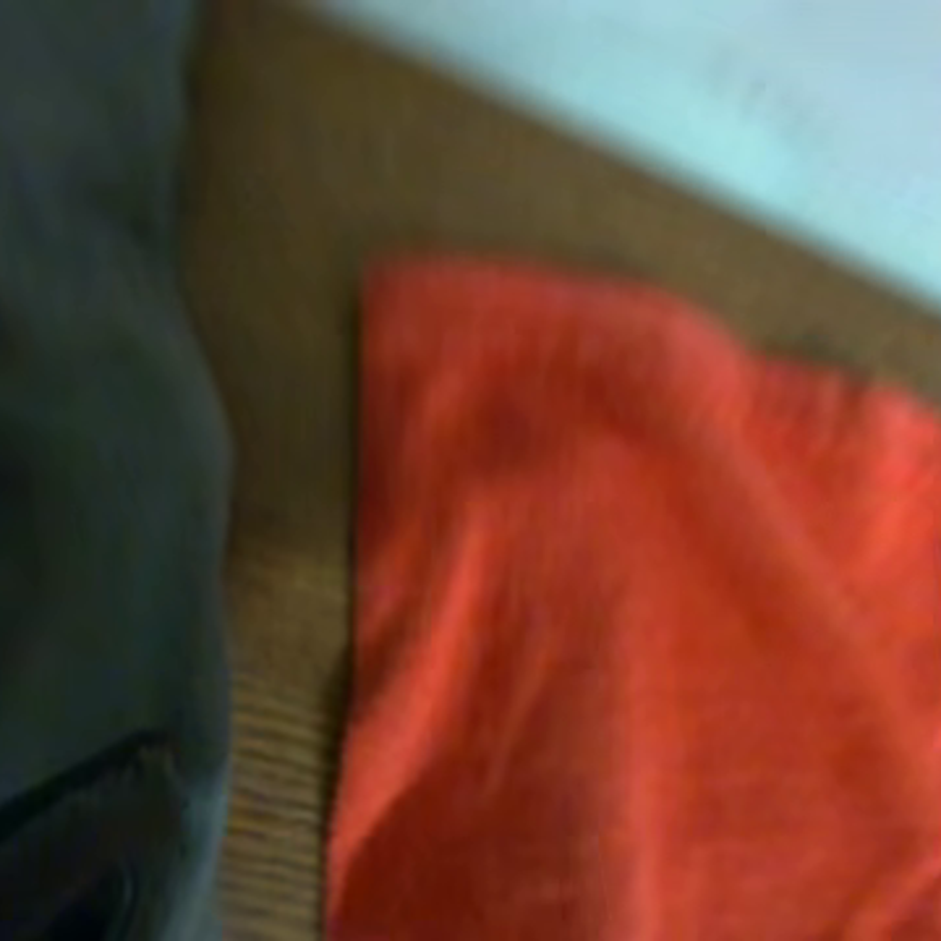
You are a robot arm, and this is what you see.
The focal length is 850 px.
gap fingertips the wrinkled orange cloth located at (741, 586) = 6.3cm.
